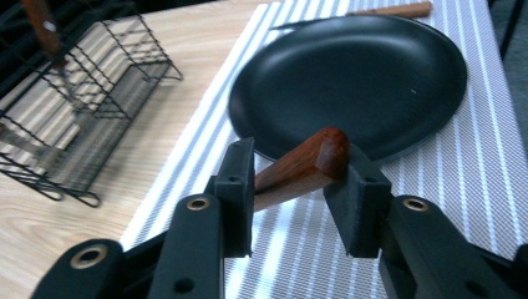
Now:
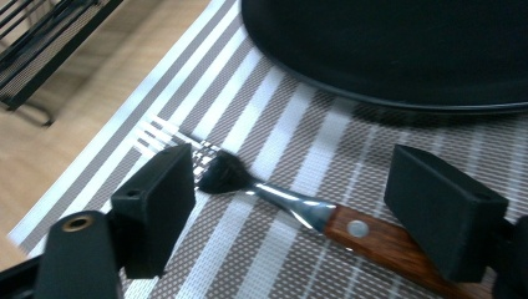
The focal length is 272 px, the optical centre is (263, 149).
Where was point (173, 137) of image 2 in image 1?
hidden
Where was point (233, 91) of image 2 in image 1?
hidden
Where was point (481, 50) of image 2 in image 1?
[361, 131]
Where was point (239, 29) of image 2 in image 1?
[226, 121]
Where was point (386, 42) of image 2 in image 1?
[315, 129]
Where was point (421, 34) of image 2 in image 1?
[333, 123]
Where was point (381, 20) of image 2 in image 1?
[311, 115]
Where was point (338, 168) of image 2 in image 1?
[300, 204]
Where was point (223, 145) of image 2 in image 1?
hidden
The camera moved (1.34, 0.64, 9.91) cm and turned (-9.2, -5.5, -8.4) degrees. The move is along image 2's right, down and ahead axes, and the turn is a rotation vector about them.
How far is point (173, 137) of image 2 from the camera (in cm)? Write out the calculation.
In image 1: hidden, so can't triangulate
Depth ≈ 15.7 cm
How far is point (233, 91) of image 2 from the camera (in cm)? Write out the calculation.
In image 1: hidden, so can't triangulate
Depth ≈ 16.3 cm
